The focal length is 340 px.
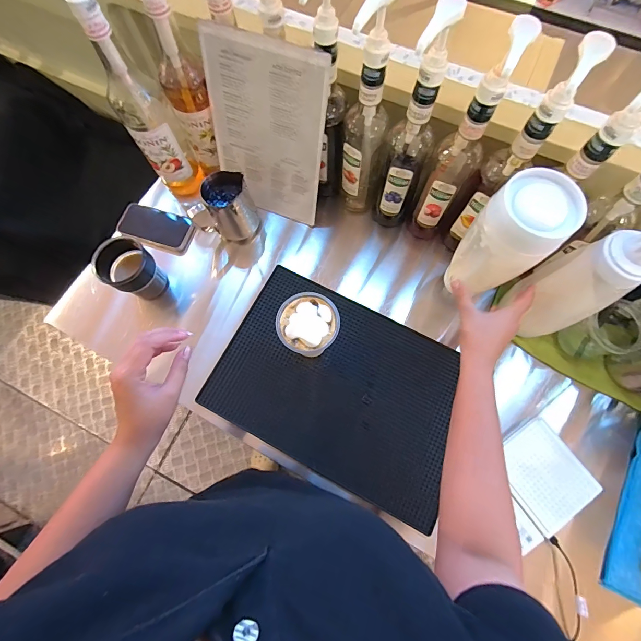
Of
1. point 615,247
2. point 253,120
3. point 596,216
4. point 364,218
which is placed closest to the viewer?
point 615,247

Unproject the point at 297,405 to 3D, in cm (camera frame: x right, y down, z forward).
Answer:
(-4.2, 15.5, 61.3)

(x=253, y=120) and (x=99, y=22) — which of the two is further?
(x=253, y=120)

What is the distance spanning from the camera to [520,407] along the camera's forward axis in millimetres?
987

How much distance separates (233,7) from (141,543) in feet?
2.065

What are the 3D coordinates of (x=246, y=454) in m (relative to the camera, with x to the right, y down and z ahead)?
(-0.288, 0.523, 1.316)

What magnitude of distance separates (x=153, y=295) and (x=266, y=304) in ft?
0.710

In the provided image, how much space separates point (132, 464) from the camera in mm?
362

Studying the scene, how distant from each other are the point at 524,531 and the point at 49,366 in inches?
66.43

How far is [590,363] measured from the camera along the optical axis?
615 millimetres

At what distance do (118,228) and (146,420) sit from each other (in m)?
0.504

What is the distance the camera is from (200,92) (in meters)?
0.553

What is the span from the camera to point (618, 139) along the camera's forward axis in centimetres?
38.6

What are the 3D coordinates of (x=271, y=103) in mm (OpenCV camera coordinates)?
(-76, -337, 526)

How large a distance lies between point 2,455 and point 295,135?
1650 mm

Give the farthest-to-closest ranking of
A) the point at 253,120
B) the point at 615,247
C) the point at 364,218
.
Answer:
1. the point at 364,218
2. the point at 253,120
3. the point at 615,247

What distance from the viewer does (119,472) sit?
35.6cm

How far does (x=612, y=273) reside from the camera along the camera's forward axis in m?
0.411

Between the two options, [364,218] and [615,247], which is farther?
[364,218]

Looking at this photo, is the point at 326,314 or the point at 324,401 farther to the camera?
the point at 324,401

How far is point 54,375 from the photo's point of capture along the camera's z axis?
4.571ft

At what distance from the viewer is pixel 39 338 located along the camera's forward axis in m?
1.437

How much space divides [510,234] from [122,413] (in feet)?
1.592
